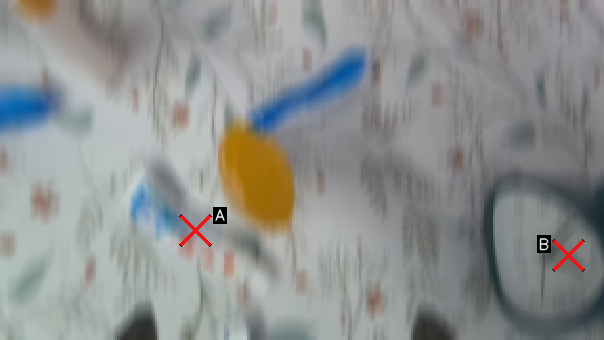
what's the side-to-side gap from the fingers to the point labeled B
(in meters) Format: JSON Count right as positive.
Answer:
{"right_m": 0.17}
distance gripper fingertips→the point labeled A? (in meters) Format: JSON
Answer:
{"estimate_m": 0.15}
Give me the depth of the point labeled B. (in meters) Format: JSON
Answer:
{"estimate_m": 0.23}
